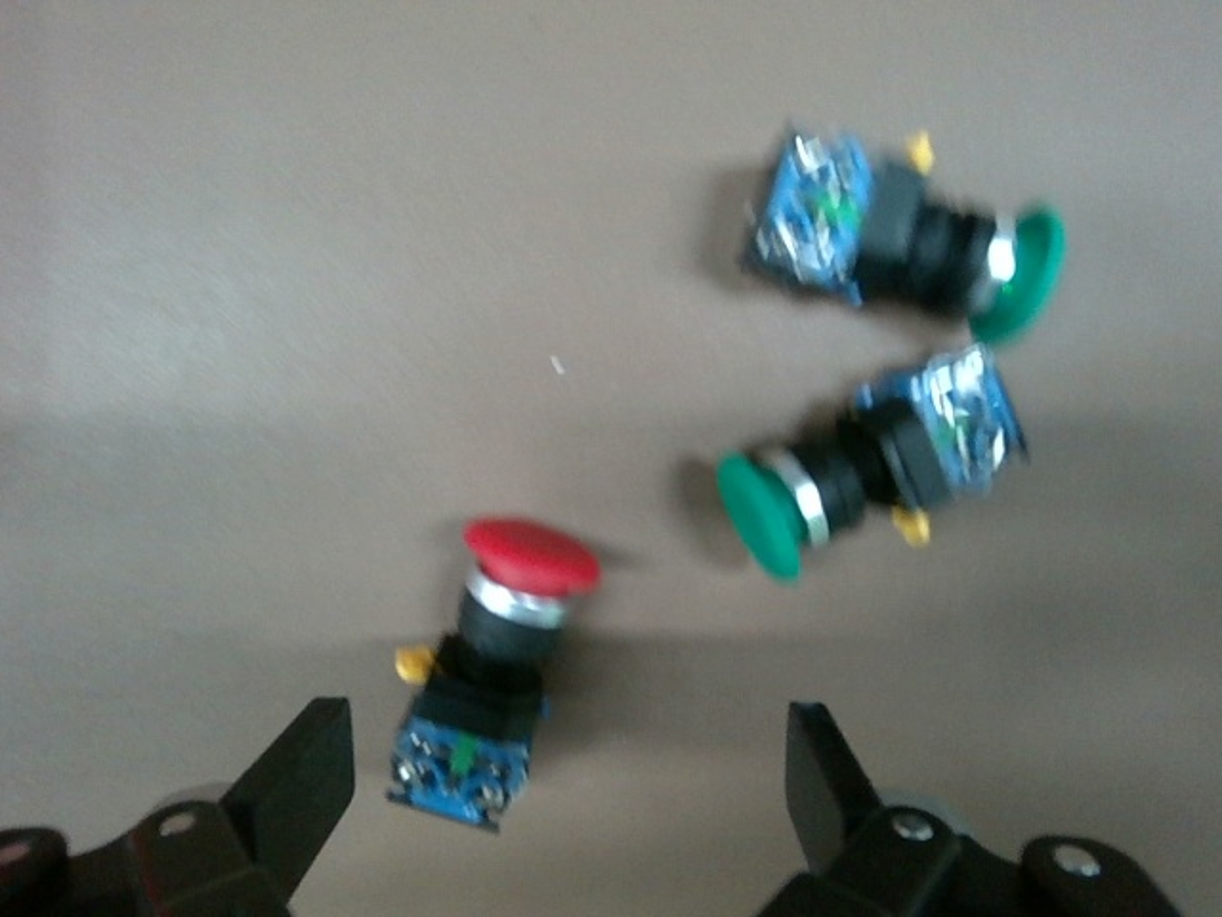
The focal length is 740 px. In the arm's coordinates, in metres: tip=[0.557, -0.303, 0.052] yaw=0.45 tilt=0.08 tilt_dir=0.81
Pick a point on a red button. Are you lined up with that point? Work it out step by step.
Red button: pixel (501, 652)
Where the gripper would land: (568, 662)
Gap right in the picture ≈ -0.017 m
Gap up in the picture ≈ 0.013 m
Picture right, in the arm's axes = (cos(yaw), sin(yaw)) = (cos(0.45), sin(0.45)) = (0.900, 0.435)
Picture up, in the arm's axes = (-sin(yaw), cos(yaw)) = (-0.435, 0.900)
Move = gap right × picture right + gap up × picture up = -0.017 × (0.900, 0.435) + 0.013 × (-0.435, 0.900) = (-0.021, 0.004) m
New position = tip + move = (0.557, -0.303) + (-0.021, 0.004) = (0.536, -0.299) m
Length of the move = √((-0.021)² + 0.004²) = 0.021 m
Lined up (within 0.02 m)? 0.021 ≥ 0.02, so no
